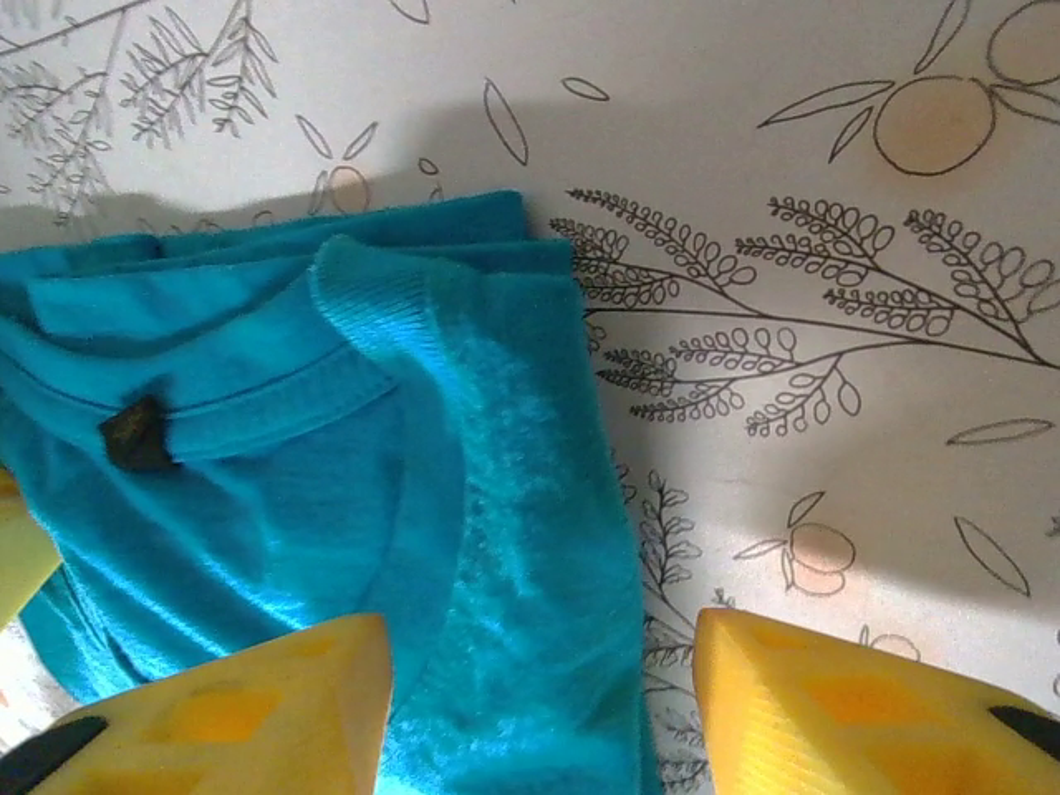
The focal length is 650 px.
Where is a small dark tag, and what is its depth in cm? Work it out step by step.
Pixel: (136, 431)
Edge pixels: (130, 405), (144, 473)
Apparent size = √((144 - 130)² + (473 - 405)²) = 69 px
Actual size ≈ 1.4 cm
Depth = focal length · actual size / apparent size = 650 · 1.4 / 69 = 13.2 cm
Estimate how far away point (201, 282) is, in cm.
12.3
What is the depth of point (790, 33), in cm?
7.5
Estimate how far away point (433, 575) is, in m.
0.11
